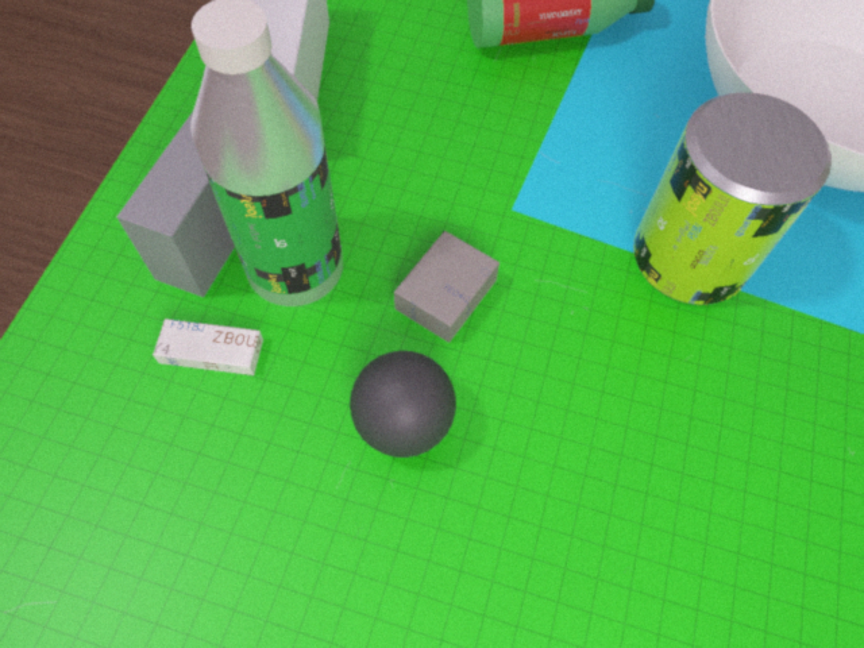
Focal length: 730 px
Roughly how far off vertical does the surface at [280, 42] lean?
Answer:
90 degrees
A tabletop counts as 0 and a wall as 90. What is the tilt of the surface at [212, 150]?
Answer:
66 degrees
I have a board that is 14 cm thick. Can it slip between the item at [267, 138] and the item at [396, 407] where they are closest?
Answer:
No
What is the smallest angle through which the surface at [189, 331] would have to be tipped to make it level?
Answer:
0 degrees
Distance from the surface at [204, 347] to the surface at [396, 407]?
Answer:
13 cm
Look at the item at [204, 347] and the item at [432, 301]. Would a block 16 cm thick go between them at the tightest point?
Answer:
No
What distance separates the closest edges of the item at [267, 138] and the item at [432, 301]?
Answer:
4 cm
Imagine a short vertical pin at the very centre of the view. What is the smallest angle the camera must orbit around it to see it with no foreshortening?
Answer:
63 degrees
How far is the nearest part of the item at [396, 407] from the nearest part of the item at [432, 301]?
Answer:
3 cm
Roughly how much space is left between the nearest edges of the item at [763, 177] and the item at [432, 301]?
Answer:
9 cm
